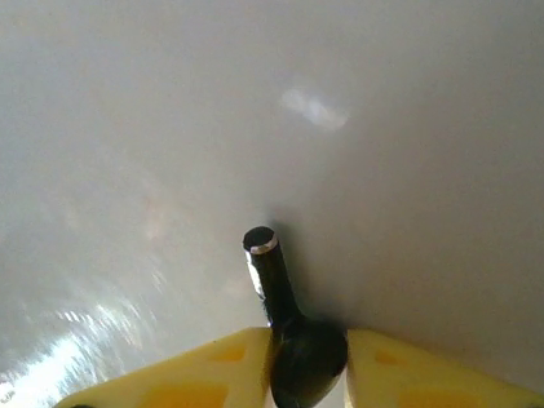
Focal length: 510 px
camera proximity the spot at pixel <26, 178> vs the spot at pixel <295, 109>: the spot at pixel <295, 109>
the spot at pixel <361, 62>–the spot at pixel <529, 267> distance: 35 millimetres
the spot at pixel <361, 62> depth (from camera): 62 millimetres
